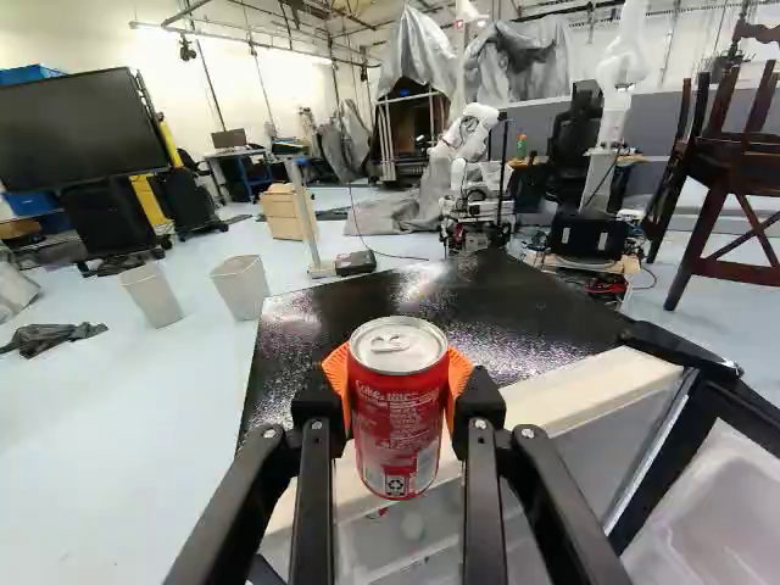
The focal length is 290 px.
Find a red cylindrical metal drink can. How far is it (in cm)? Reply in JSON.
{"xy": [402, 399], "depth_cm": 14.2}
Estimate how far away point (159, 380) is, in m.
1.58
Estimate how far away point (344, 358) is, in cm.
17.5
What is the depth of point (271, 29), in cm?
583.1
